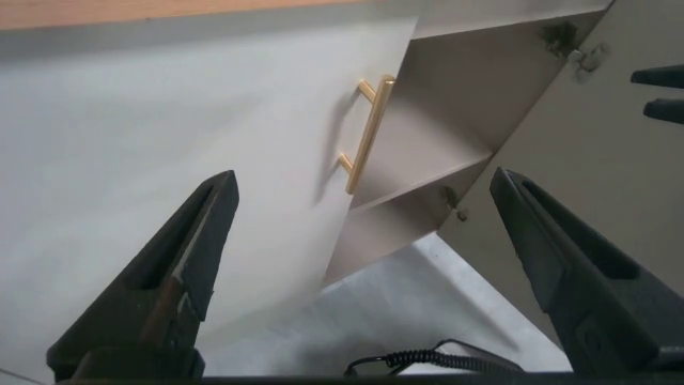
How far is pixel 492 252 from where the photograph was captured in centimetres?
78.3

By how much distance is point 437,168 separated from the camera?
61.9cm

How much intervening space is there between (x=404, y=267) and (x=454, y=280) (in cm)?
14.5

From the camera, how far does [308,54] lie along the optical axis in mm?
249

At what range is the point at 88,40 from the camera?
0.17 metres

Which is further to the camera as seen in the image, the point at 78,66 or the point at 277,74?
the point at 277,74

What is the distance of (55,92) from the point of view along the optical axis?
0.18m

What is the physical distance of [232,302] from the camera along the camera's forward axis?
0.54 m

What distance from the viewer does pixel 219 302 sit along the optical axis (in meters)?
0.51

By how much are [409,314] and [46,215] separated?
2.490 feet

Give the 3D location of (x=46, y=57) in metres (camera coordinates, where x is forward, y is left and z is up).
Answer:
(0.167, 0.144, 0.068)

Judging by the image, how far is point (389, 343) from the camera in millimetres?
795

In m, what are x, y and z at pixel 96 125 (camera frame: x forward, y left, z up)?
(0.207, 0.148, 0.043)

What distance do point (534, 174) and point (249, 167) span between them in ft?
1.79

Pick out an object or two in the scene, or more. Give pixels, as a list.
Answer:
- gold handle [367, 135]

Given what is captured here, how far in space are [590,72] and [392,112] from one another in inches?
12.85

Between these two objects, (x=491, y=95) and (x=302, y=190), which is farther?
(x=491, y=95)

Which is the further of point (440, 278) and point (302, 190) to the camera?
point (440, 278)
